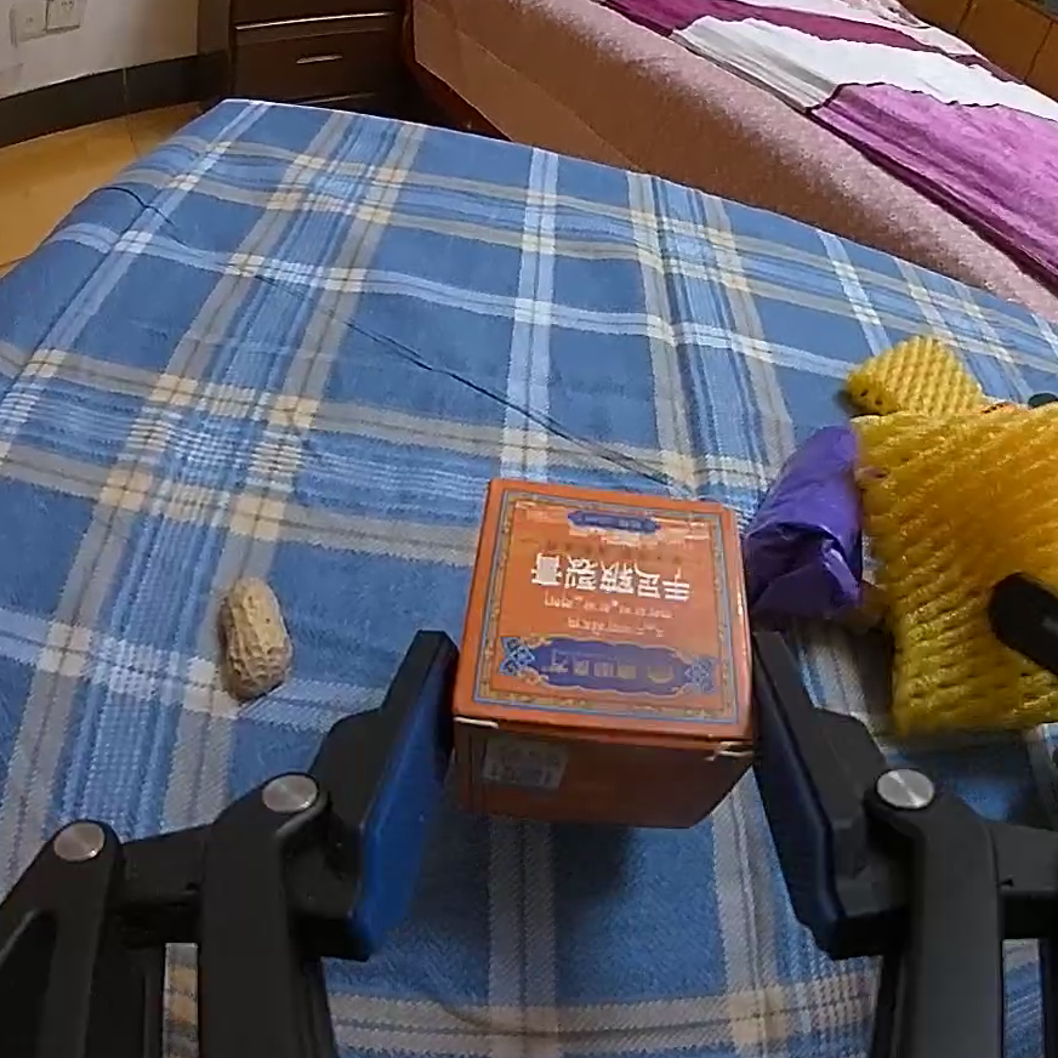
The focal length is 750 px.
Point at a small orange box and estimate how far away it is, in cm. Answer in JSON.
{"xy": [606, 640], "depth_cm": 11.0}
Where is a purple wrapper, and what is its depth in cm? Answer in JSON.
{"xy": [801, 535], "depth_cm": 18.7}
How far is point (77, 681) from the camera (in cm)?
12.8
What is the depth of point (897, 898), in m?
0.064
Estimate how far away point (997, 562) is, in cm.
17.6
